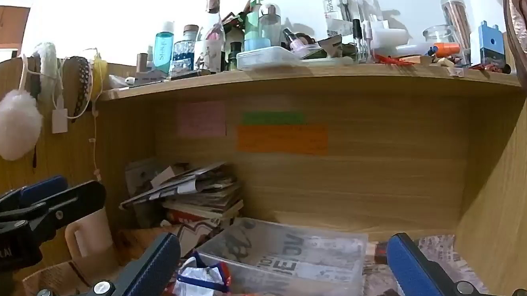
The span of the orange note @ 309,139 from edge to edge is 0.061 m.
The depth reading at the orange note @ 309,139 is 0.518 m.
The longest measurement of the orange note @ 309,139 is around 0.205 m.
